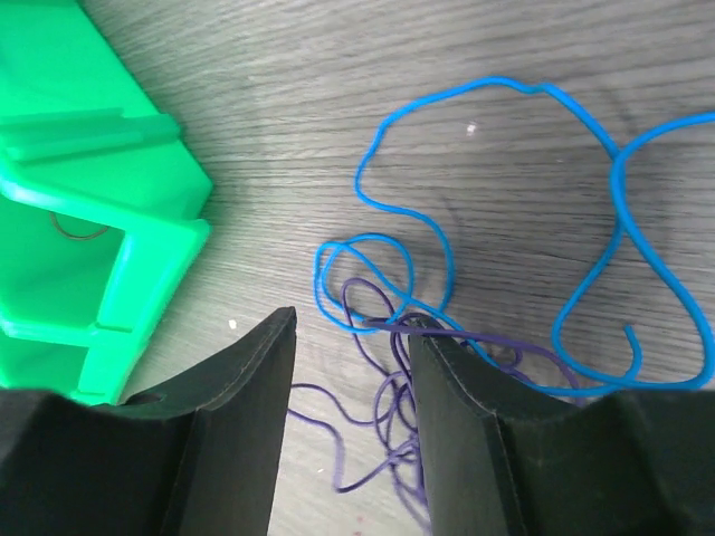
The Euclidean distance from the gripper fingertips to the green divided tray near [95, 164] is 11.6 centimeters.
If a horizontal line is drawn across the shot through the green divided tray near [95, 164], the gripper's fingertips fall below it.
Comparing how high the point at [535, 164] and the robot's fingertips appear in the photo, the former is higher.
